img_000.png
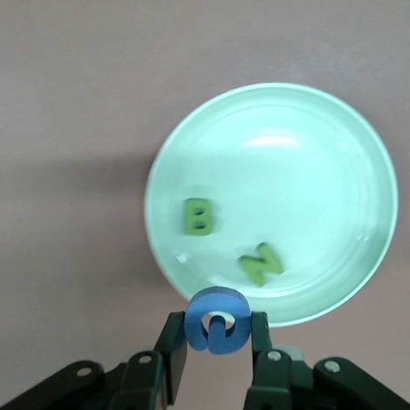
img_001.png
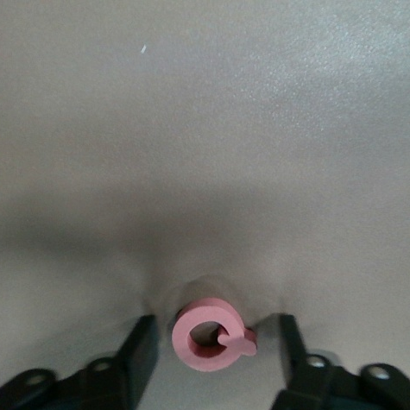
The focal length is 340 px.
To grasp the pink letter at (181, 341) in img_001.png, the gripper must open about 0.034m.
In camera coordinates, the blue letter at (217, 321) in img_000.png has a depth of 0.149m.
